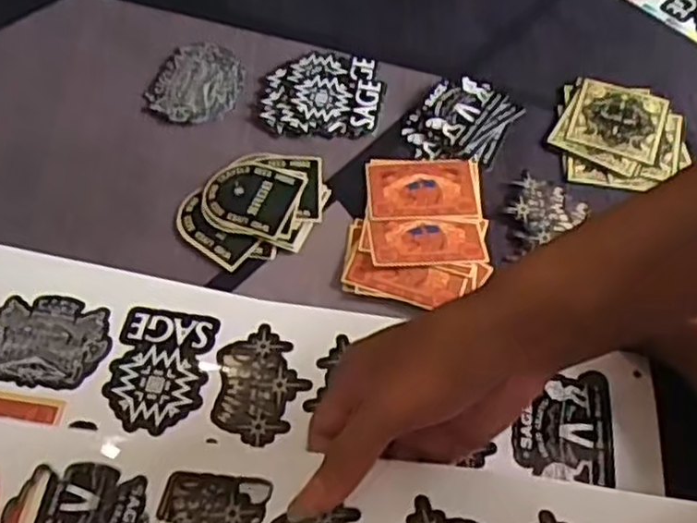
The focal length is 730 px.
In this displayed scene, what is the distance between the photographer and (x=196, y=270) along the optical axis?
49.7 cm

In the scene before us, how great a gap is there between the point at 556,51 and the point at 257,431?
406 millimetres

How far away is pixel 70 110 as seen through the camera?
1.857ft

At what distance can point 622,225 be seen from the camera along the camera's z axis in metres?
0.328

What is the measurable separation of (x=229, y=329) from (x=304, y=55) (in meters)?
0.263

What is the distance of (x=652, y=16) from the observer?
24.79 inches

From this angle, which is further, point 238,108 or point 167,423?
point 238,108

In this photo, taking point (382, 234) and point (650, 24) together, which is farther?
point (650, 24)

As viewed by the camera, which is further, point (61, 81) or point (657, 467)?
point (61, 81)

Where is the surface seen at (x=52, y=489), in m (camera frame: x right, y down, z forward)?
(-0.158, 0.121, 0.386)

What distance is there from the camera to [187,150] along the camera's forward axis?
0.541 metres

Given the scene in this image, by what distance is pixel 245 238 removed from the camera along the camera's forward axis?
506 millimetres

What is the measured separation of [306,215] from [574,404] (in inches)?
8.65

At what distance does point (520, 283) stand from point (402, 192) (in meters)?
0.215

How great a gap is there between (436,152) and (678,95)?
0.662 ft

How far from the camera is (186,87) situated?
0.570 m

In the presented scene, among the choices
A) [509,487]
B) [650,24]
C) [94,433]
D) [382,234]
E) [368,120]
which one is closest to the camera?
[509,487]

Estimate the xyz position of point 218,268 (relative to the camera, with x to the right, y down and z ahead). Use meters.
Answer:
(-0.090, 0.005, 0.498)

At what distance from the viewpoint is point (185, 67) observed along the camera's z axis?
585 mm

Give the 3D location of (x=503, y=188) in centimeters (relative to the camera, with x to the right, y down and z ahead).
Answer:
(11.4, -5.4, 53.6)

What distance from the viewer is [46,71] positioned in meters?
0.585

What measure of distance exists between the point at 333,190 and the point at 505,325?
0.774ft

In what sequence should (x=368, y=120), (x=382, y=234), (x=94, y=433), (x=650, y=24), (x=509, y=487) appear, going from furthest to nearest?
(x=650, y=24), (x=368, y=120), (x=382, y=234), (x=94, y=433), (x=509, y=487)
